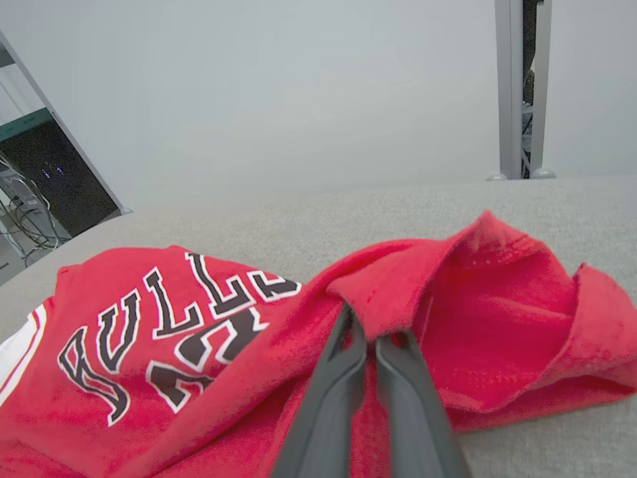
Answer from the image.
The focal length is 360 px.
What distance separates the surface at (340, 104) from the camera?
approx. 56.4 centimeters

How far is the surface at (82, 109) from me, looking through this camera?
approx. 80.1 centimeters

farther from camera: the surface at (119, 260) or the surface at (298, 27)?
the surface at (298, 27)

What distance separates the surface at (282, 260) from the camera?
approx. 29.2 centimeters

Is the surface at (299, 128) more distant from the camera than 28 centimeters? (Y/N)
Y

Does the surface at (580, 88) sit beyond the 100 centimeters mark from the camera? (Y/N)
N

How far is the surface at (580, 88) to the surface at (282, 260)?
approx. 44.2 centimeters

